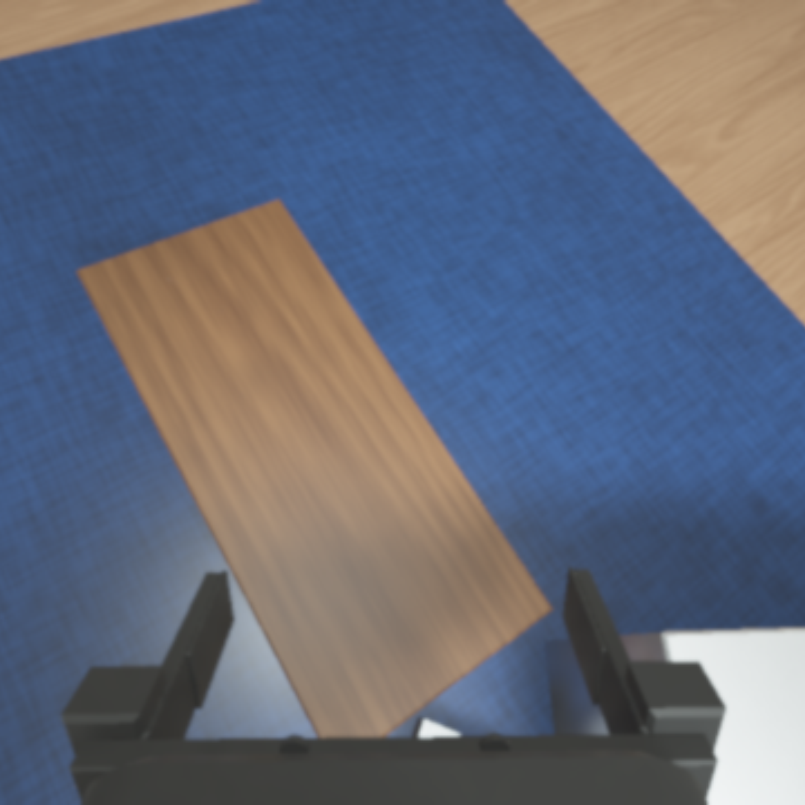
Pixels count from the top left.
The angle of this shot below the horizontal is 65°.
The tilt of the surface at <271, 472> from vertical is 90°.
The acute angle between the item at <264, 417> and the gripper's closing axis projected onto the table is 58°.
